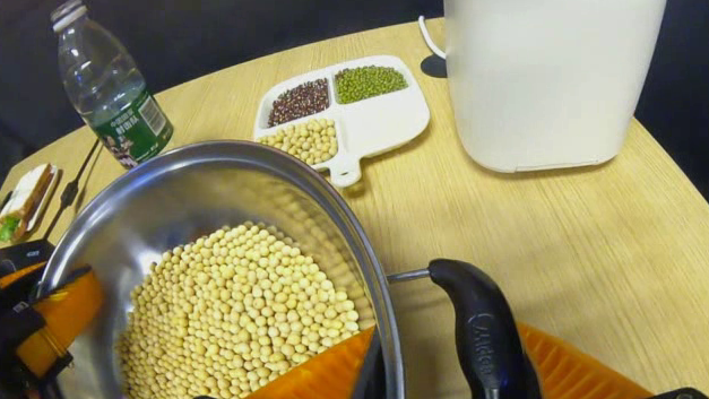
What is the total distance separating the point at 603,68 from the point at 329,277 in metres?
0.201

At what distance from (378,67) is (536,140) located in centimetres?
20.9

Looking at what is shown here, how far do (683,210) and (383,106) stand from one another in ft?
0.837

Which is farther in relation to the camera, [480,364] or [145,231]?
[145,231]

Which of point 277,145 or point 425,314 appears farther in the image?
point 277,145

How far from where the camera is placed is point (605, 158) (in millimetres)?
203

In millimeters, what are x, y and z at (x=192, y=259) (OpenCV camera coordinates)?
(-118, 49, 239)

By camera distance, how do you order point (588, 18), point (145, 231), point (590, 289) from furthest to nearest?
point (145, 231), point (590, 289), point (588, 18)

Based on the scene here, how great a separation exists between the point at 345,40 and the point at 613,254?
1.413 feet

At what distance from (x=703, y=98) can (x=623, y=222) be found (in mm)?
472

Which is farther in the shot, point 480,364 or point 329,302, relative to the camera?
point 329,302

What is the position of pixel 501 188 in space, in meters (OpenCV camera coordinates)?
(0.098, -0.008, 0.230)

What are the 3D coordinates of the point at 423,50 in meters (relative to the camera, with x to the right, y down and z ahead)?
(0.073, -0.194, 0.379)

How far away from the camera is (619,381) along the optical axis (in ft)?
0.236

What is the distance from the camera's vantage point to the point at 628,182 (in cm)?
20.2

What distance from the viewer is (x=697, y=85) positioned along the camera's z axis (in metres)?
0.360

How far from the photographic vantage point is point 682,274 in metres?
0.149

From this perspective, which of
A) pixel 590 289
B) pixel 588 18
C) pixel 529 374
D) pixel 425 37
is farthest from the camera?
pixel 425 37

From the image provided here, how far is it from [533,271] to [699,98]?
0.543 metres

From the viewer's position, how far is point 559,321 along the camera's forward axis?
163mm

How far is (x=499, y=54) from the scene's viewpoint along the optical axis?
16.0 centimetres

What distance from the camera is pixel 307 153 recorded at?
277mm

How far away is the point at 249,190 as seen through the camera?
211 millimetres
